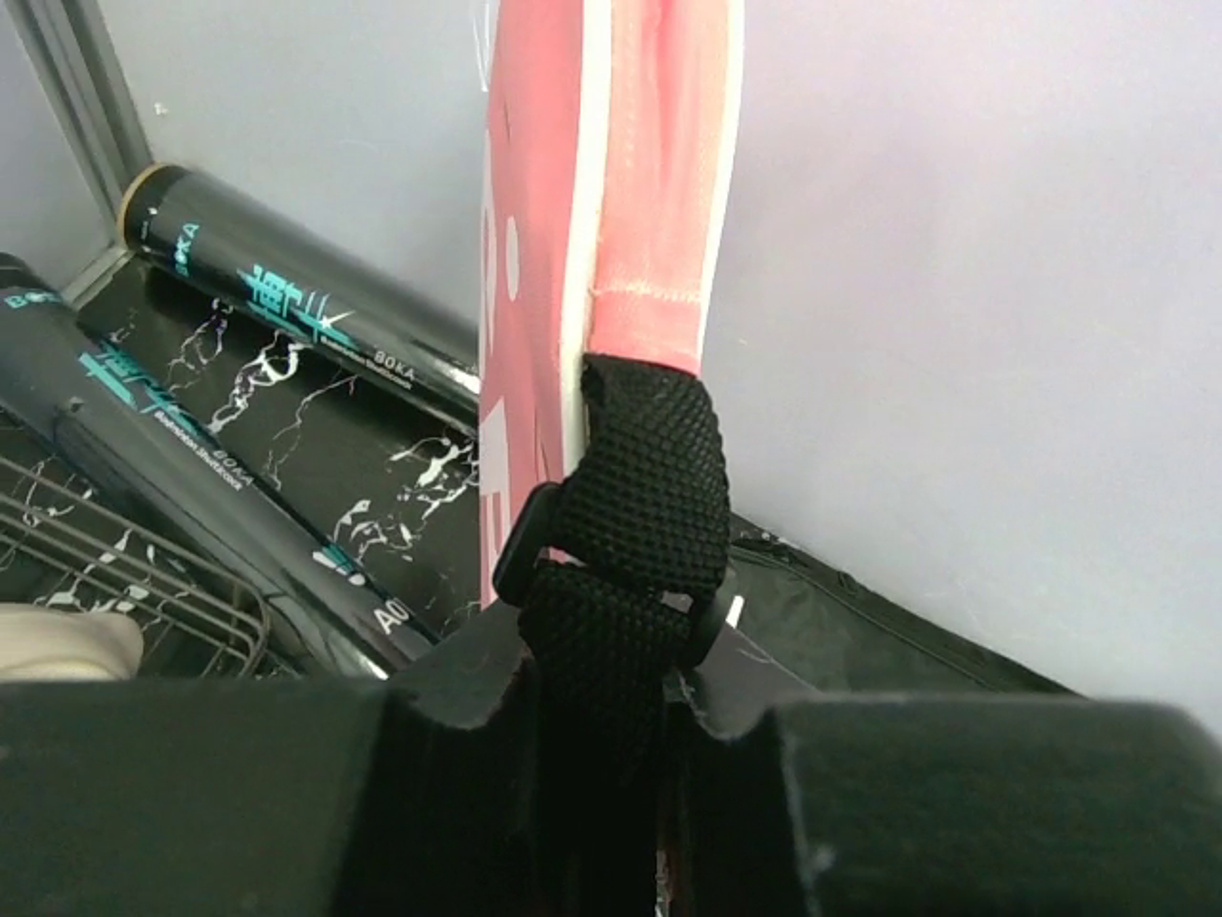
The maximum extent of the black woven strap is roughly 2 inches.
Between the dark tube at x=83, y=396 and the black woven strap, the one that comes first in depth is the black woven strap.
